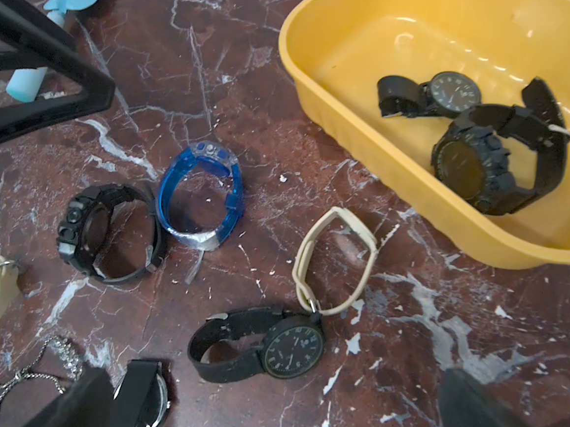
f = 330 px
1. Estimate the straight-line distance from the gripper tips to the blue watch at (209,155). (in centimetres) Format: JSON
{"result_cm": 18.7}
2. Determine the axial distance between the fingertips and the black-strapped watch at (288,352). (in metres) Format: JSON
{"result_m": 0.080}
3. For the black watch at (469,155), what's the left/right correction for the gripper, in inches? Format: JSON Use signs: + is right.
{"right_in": 4.8}
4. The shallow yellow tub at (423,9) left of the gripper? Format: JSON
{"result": false}
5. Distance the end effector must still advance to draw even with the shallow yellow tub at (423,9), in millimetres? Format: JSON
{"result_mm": 277}
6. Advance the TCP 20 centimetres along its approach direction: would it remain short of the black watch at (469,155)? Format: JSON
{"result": false}
